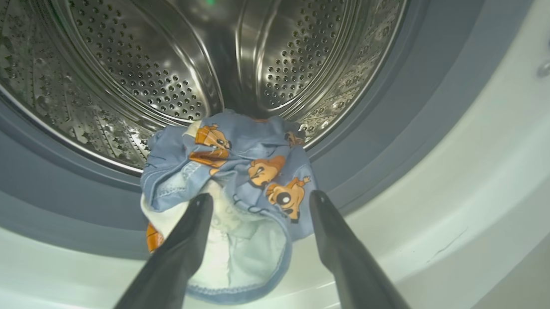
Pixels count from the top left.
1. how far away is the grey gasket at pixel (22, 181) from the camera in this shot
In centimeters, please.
Close to 14 centimeters.
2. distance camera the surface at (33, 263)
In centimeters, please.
14 centimeters or so.
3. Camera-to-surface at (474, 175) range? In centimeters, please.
14 centimeters, roughly.
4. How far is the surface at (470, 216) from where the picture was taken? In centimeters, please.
The camera is 15 centimeters from the surface at (470, 216).
